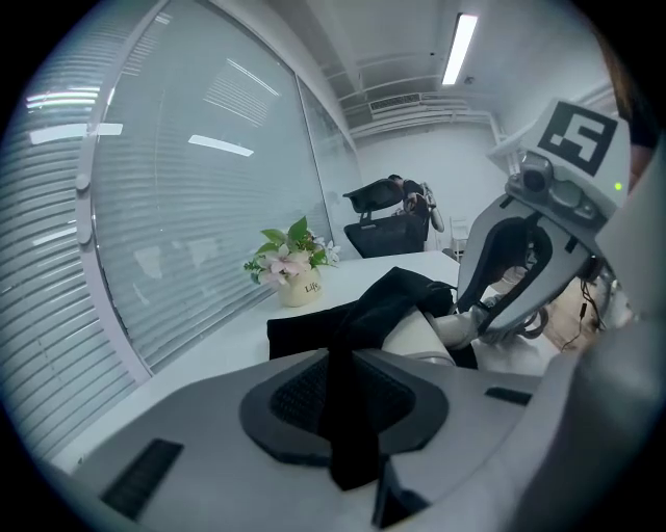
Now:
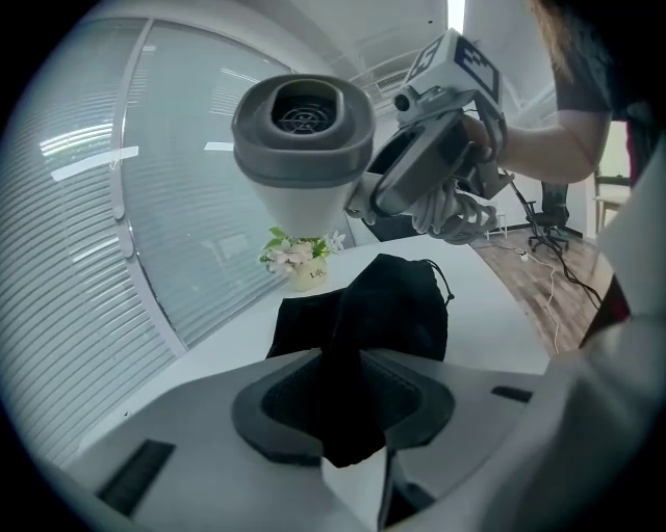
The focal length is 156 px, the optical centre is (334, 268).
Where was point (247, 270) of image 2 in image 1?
[223, 279]
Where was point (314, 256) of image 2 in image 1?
[312, 267]
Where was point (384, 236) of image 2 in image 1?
[368, 251]
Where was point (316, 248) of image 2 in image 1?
[313, 259]
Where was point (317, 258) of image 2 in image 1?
[313, 269]
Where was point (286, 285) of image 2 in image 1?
[269, 299]
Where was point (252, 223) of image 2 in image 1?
[235, 224]
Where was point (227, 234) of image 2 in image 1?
[206, 232]
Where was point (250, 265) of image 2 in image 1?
[227, 273]
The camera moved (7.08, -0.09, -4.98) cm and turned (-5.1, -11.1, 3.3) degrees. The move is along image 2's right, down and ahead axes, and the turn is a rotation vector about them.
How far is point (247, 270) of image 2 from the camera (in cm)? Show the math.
Match in image 1: (223, 279)
Lens distortion: too large to triangulate
Depth ≈ 48.7 cm
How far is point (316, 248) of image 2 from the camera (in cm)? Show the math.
Match in image 1: (313, 259)
Lens distortion: small
Without the rotation = (313, 259) rotated by (5.1, 11.1, -3.3) degrees = (342, 245)
Parallax in x = 342 - 316 = 26 px
Pixels from centre = 342 - 334 = 8 px
Depth = (focal length × move right - pixels from centre × move ahead) / parallax = (156 × 7.08 - 8 × (-4.98)) / 26 = (1104.48 - (-39.84)) / 26 = 1144.32 / 26 = 44.0 cm
